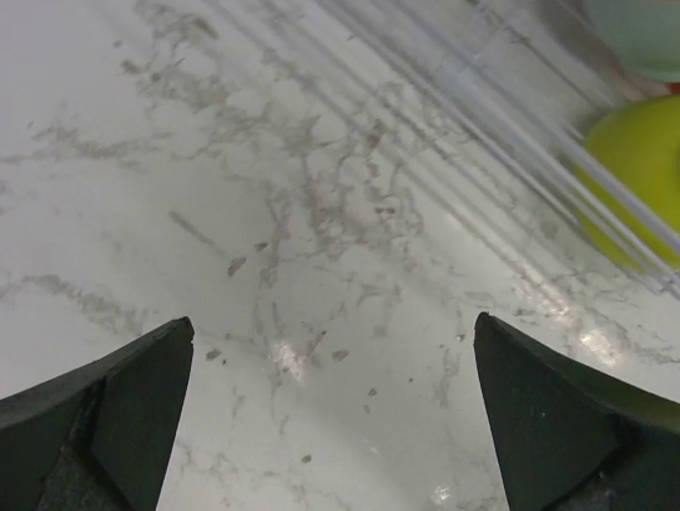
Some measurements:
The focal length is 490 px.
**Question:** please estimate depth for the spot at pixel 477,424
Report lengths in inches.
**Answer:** Approx. 13.0 inches

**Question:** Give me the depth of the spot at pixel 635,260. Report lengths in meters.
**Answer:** Approx. 0.311 meters

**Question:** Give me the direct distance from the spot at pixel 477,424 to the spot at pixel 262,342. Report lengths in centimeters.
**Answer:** Approx. 15.6 centimeters

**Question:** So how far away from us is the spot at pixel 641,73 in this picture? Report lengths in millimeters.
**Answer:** Approx. 294 millimeters

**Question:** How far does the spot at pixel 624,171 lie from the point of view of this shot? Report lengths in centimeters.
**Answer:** Approx. 27.4 centimeters

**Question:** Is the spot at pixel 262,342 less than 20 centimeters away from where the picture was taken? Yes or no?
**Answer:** No

